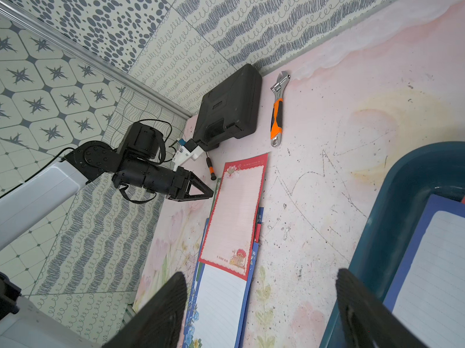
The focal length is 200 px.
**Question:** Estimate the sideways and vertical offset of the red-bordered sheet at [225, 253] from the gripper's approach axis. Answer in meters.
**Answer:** It's 0.078 meters left and 0.266 meters down.

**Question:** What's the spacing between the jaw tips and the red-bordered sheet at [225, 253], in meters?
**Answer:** It's 0.376 meters.

